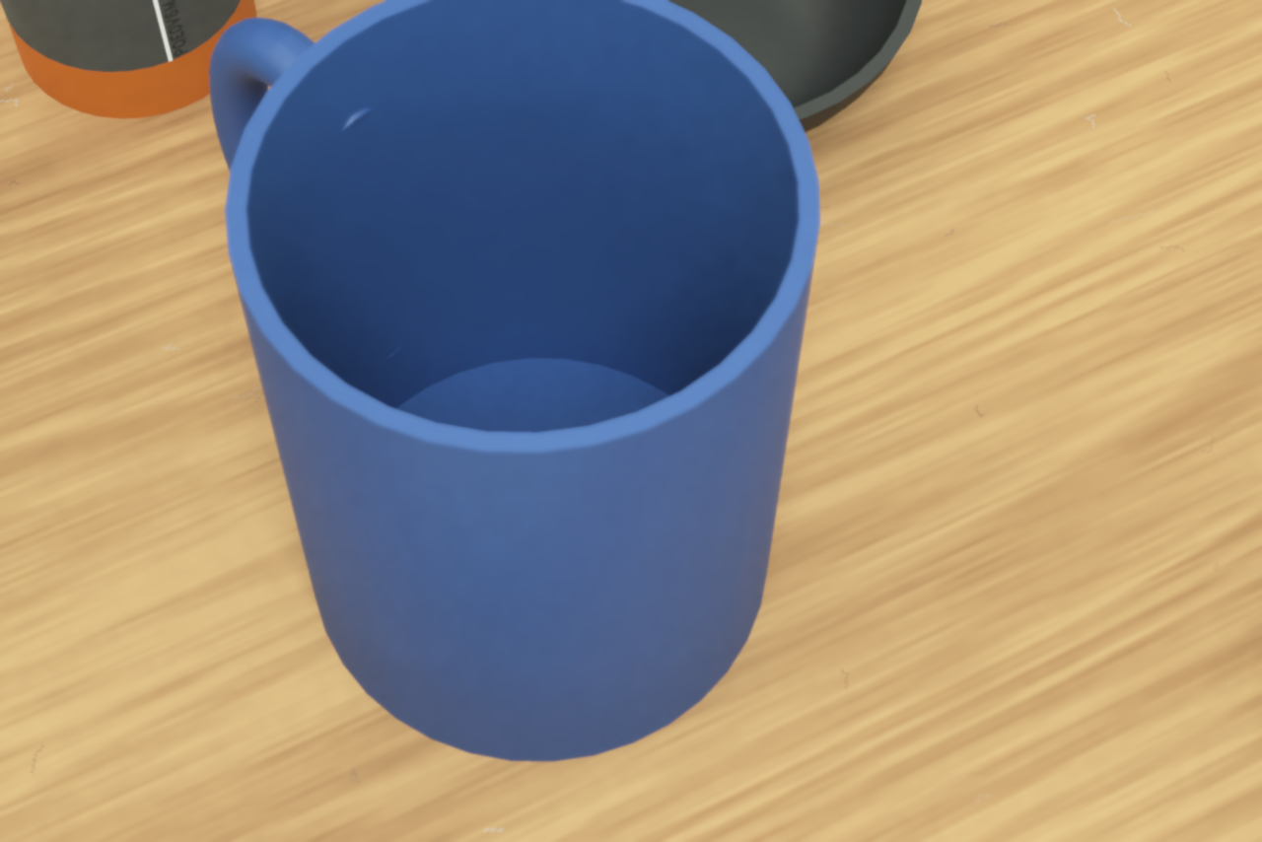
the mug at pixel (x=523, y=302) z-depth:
0.398 meters
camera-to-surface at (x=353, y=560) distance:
0.333 meters
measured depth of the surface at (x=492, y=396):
0.411 meters
